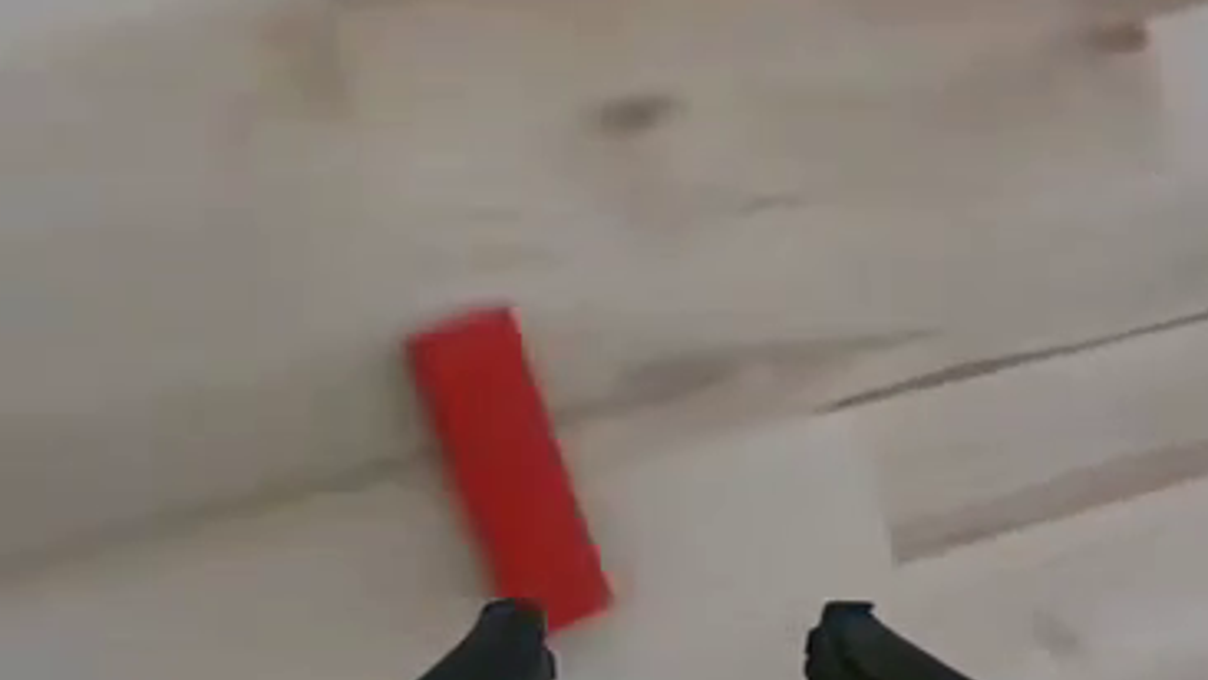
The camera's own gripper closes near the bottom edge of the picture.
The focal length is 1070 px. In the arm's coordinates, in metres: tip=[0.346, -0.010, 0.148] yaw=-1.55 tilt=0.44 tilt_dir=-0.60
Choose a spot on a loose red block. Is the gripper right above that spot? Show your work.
Loose red block: pixel (506, 467)
Going straight down, the gripper lands at: (461, 545)
Gap right in the image ≈ 0.008 m
Gap up in the image ≈ 0.019 m
Image right, in the arm's axes = (cos(yaw), sin(yaw)) = (cos(-1.55), sin(-1.55)) = (0.021, -1.000)
Image up, in the arm's axes = (-sin(yaw), cos(yaw)) = (1.000, 0.021)
Move = gap right × image right + gap up × image up = 0.008 × (0.021, -1.000) + 0.019 × (1.000, 0.021) = (0.019, -0.008) m
New position = tip + move = (0.346, -0.010) + (0.019, -0.008) = (0.365, -0.018) m
Length of the move = √(0.019² + (-0.008)²) = 0.021 m
Lined up (within 0.02 m)? 0.021 ≥ 0.02, so no
